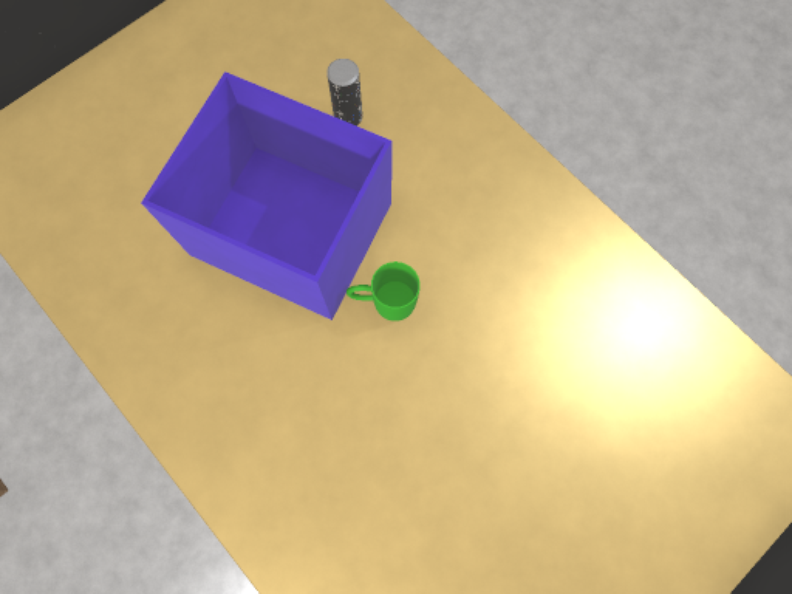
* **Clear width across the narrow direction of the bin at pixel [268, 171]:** 22.2 cm
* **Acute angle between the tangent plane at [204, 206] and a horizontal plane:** 90 deg
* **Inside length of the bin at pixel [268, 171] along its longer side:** 26.0 cm
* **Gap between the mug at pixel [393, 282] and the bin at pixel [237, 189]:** 0.9 cm
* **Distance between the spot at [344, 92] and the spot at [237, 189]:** 25.4 cm
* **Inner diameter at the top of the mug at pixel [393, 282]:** 7.1 cm
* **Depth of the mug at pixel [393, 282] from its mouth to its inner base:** 8.5 cm
